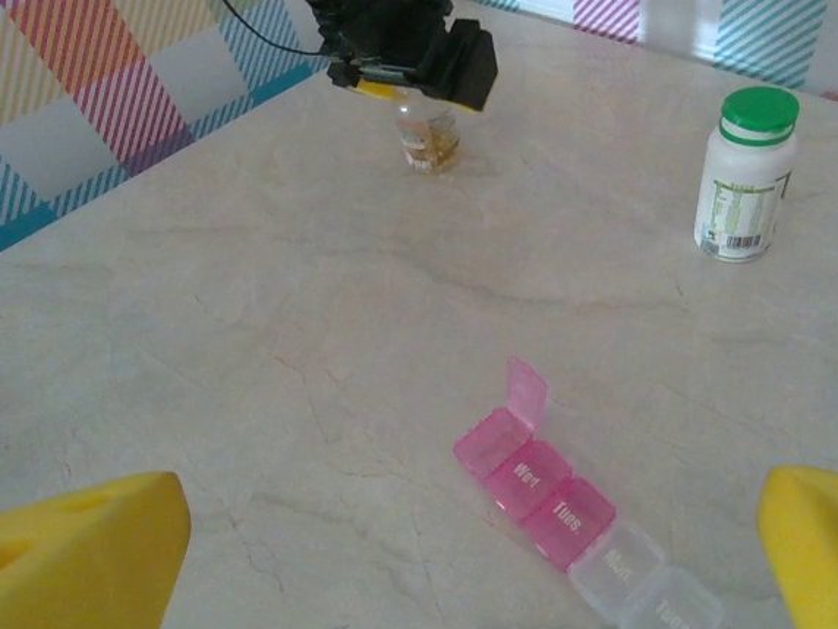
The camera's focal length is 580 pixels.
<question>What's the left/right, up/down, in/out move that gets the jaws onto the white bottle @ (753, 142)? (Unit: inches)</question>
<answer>right: 6.3 inches; up: 0.1 inches; forward: 10.1 inches</answer>
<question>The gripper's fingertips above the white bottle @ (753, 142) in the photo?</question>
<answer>no</answer>
